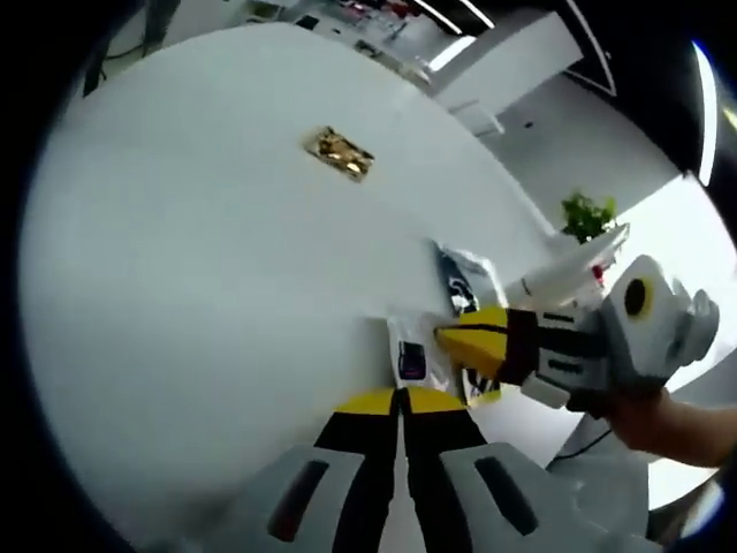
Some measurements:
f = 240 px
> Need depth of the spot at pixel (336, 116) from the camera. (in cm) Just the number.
22.9
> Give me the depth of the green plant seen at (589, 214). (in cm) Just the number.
74.3
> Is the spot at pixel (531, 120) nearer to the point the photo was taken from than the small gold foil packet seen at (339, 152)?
Nope.
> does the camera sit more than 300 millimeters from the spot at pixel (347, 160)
Nope.
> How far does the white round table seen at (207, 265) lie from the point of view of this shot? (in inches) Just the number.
3.6
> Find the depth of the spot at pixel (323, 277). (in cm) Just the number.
13.4
